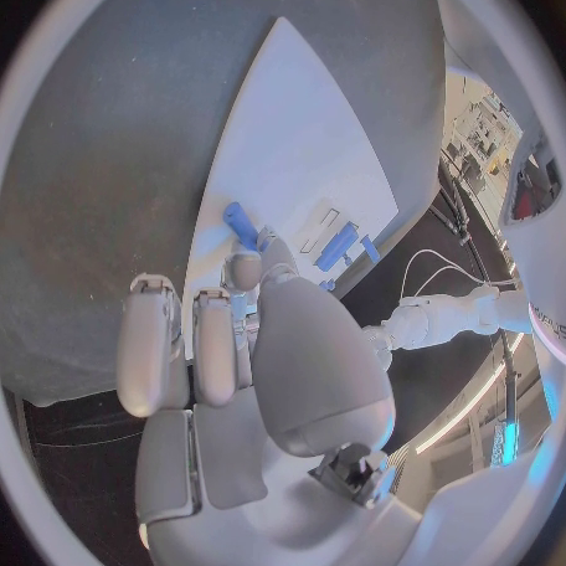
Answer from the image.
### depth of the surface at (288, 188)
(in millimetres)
127 millimetres

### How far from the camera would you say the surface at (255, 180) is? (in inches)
4.2 inches

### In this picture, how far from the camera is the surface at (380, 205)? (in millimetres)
244 millimetres

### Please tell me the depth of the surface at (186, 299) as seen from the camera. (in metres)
0.160 metres

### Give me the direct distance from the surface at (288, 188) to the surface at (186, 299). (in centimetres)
13.5 centimetres

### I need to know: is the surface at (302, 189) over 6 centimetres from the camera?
yes

